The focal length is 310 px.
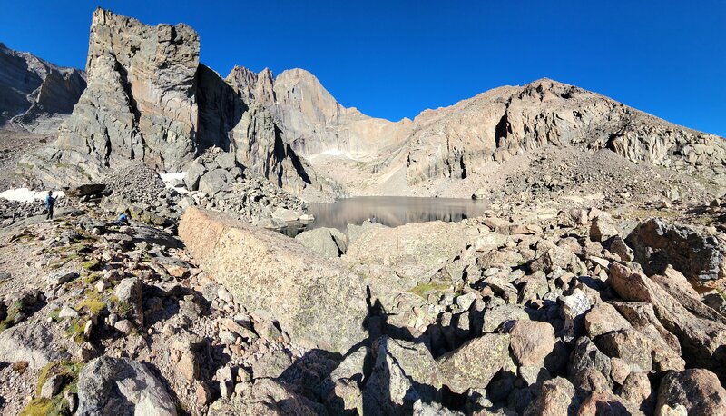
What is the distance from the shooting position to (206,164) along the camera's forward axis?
158 feet

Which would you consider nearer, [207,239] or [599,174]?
[207,239]

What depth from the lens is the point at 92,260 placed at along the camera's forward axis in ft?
23.6

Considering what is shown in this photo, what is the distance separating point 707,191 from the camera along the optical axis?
5762cm

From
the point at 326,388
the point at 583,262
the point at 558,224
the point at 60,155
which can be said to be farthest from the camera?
the point at 60,155

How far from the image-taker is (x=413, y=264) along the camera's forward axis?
11.3m

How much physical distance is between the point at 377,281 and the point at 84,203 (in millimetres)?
27189

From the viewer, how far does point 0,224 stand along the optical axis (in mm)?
14266

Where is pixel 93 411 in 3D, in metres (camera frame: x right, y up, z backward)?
(-2.98, -2.26, -3.46)

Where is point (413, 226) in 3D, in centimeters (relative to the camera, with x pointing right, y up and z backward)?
(202, -75, -1253)

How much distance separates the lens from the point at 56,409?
3.50m

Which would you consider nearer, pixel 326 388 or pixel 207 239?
pixel 326 388

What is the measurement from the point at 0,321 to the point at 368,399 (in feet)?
18.3

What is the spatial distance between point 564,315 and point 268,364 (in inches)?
230

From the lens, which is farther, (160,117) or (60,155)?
(160,117)

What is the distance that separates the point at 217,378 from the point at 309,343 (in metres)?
2.34

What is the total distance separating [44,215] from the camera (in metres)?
15.9

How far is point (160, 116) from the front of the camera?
2016 inches

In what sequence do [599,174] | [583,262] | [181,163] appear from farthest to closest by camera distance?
[599,174] → [181,163] → [583,262]

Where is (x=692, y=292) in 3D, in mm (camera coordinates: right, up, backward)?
(6674, -1698, -6309)

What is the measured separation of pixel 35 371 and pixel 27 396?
0.41 m

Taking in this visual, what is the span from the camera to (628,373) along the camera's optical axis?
14.7 feet

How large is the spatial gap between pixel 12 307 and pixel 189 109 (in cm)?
6008
